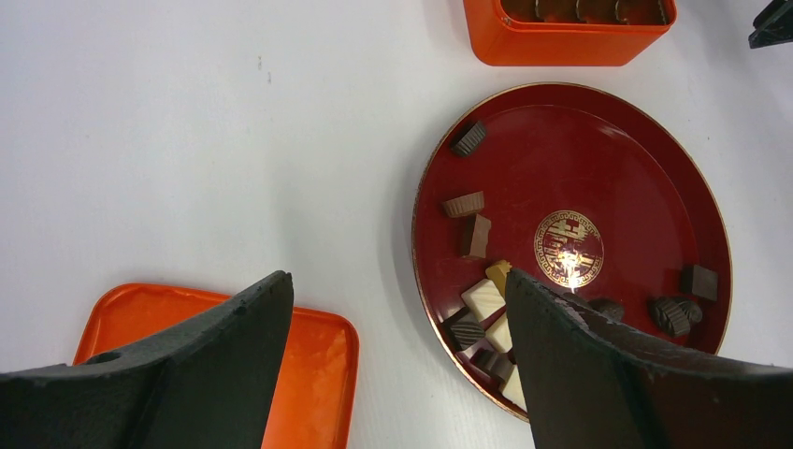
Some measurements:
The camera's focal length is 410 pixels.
Input: Nudging the round tan emblem at (569, 243) sideways with fingers on its left side in the camera's view: away from the gripper or toward the gripper?
Output: away from the gripper
Input: A lid slides in horizontally and hides the chocolate at (698, 278) only after hiding the round tan emblem at (569, 243). From which side of the image does it enter: right or left?
Output: left
Input: Is the chocolate at (698, 278) most distant from the left or right edge of the photo?
Output: left
Input: Suppose a half-photo thumbnail must include the red plate at (576, 163). Which half, right or left, should it show?
Output: right
